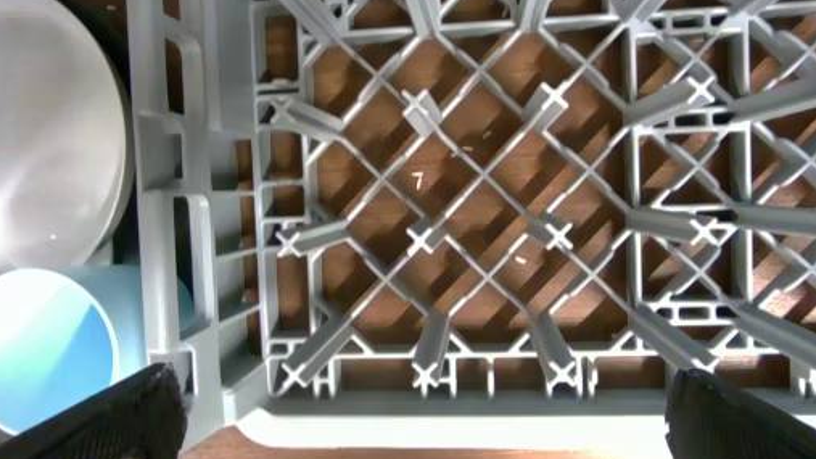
Operator question: is the cup at [50, 343] to the gripper's left in this view? Return a boolean. True
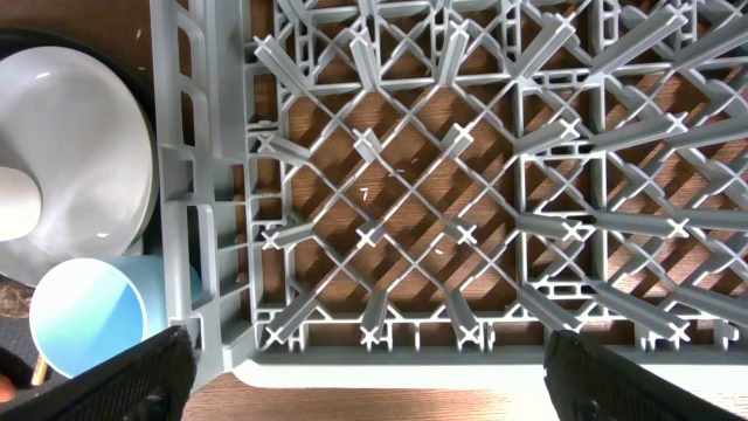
Operator question: is the small white cup at [19, 191] to the gripper's left in this view? Return a boolean. True
